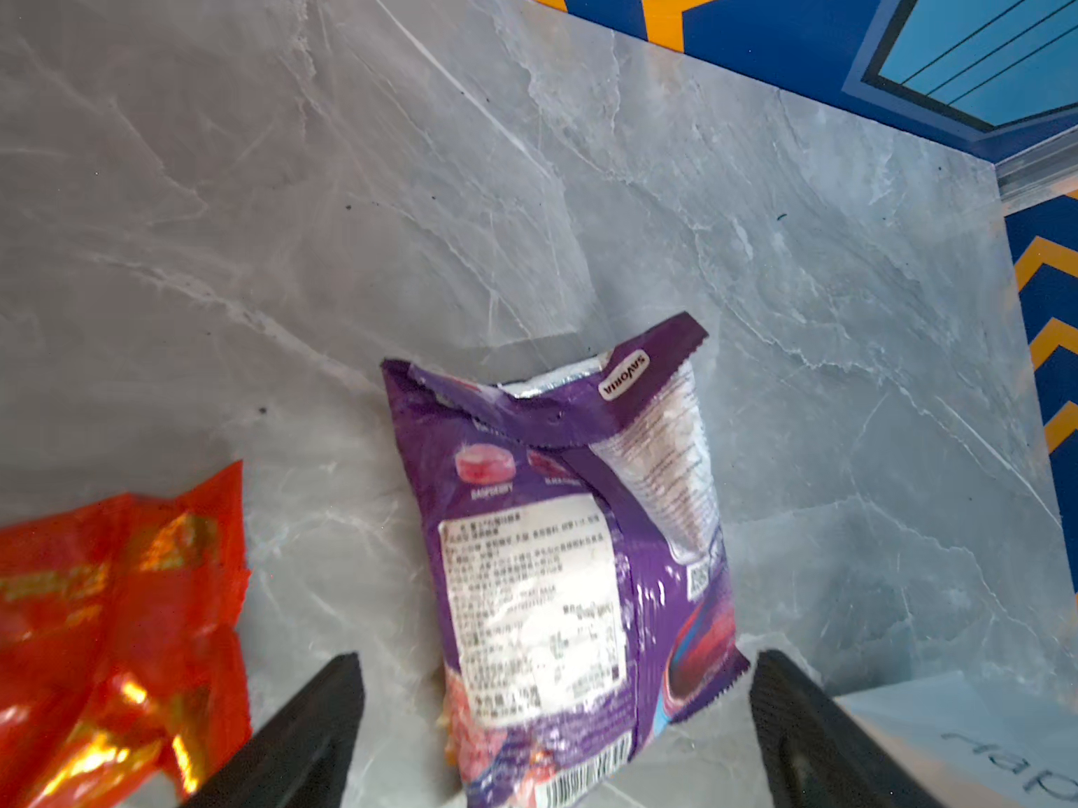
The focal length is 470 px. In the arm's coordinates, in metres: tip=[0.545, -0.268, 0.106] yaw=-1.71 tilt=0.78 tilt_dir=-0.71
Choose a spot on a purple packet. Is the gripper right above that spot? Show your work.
Purple packet: pixel (559, 552)
Going straight down, the gripper lands at: (479, 627)
Offset right in the image ≈ 0.021 m
Offset up in the image ≈ 0.019 m
Image right, in the arm's axes = (cos(yaw), sin(yaw)) = (cos(-1.71), sin(-1.71)) = (-0.139, -0.990)
Image up, in the arm's axes = (-sin(yaw), cos(yaw)) = (0.990, -0.139)
Move = offset right × image right + offset up × image up = 0.021 × (-0.139, -0.990) + 0.019 × (0.990, -0.139) = (0.016, -0.023) m
Goal = tip + move = (0.545, -0.268) + (0.016, -0.023) = (0.561, -0.291) m
Distance to move = √(0.016² + (-0.023)²) = 0.028 m
Lined up (within 0.02 m)? 0.028 ≥ 0.02, so no
